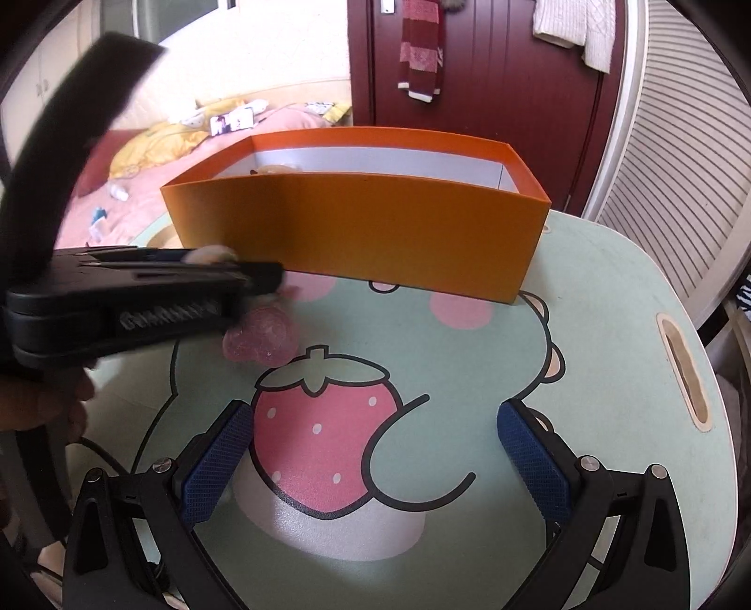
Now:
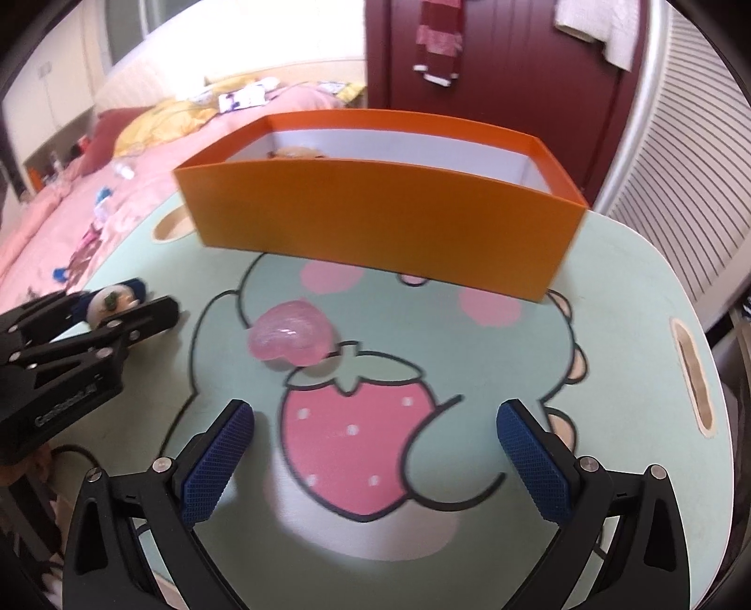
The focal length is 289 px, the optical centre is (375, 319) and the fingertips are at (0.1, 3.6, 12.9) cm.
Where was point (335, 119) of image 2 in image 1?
[315, 138]
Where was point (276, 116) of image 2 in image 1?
[260, 136]
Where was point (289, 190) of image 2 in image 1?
[265, 203]
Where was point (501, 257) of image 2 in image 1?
[467, 259]
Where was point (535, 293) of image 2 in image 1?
[507, 295]
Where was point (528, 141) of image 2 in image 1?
[501, 148]
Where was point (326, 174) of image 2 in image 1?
[303, 187]
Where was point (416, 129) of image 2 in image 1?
[391, 144]
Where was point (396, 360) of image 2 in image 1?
[362, 362]
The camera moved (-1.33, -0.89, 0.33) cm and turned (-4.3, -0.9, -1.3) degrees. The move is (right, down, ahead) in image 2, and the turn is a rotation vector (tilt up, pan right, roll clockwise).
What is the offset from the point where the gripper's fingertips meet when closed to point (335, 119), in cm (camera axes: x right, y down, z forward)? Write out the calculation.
Same point in image 1: (315, 138)
Lens distortion: too large to triangulate
Estimated depth ~ 21.0 cm
Right of the camera ~ -3.6 cm
Down from the camera ~ -17.7 cm
From the fingertips = (right, down, depth) - fingertips = (-3.6, -17.7, 21.0) - (0.1, 3.6, 12.9) = (-3.7, -21.3, 8.1) cm
Between the fingers? no
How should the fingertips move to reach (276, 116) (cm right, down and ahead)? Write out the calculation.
Same point in image 1: (260, 136)
Lens distortion: too large to triangulate
Estimated depth ~ 21.2 cm
Right of the camera ~ -9.4 cm
Down from the camera ~ -19.3 cm
From the fingertips = (right, down, depth) - fingertips = (-9.4, -19.3, 21.2) - (0.1, 3.6, 12.9) = (-9.5, -22.9, 8.3) cm
Between the fingers? no
